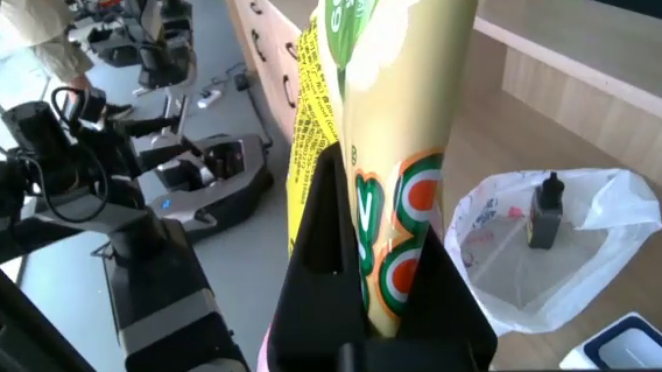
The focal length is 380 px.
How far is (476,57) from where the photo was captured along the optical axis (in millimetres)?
909

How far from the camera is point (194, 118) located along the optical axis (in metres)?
2.343

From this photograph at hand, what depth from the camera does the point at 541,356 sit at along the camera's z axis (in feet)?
1.819

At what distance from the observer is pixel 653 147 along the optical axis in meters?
0.626

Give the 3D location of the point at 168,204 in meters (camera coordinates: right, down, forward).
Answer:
(-0.667, 0.076, 1.540)

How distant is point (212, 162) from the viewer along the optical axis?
1759 mm

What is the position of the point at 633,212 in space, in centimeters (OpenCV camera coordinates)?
(43.8, 3.9, 56.1)

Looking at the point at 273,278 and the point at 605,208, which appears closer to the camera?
the point at 605,208

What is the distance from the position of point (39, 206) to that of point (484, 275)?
2.148 ft

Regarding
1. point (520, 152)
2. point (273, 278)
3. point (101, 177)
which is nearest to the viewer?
point (101, 177)

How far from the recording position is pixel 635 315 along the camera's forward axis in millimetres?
519

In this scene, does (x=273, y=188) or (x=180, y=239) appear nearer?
(x=180, y=239)

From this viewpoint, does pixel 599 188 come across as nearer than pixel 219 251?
Yes

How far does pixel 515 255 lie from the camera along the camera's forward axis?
64.4 cm

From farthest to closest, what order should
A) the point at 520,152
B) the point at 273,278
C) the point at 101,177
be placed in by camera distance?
the point at 273,278 > the point at 520,152 > the point at 101,177

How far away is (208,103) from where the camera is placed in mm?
2429

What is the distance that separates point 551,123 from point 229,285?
48.70 inches

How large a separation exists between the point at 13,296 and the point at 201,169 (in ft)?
4.881

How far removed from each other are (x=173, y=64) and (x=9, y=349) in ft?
3.417

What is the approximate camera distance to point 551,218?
60.4cm

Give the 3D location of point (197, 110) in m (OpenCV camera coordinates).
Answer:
(-0.859, -0.489, 2.411)

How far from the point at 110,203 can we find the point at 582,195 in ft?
2.278

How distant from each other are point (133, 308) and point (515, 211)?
25.51 inches
